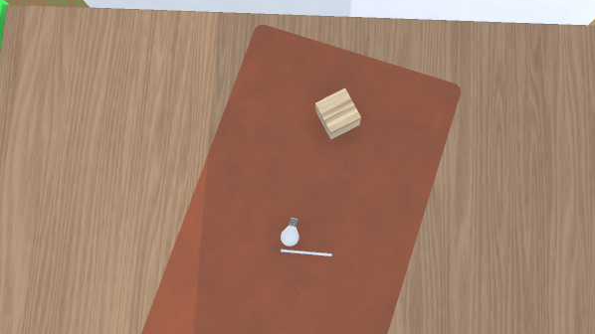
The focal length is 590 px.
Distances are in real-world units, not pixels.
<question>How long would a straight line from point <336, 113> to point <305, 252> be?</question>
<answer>About 21cm</answer>
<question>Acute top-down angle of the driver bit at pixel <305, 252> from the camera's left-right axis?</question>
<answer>About 5°</answer>
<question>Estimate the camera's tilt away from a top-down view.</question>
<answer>About 10°</answer>
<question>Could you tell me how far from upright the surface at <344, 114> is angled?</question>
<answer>About 90°</answer>
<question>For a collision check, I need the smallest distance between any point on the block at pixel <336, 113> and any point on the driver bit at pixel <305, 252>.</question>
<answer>About 17cm</answer>
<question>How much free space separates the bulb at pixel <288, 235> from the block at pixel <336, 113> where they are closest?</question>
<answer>About 13cm</answer>
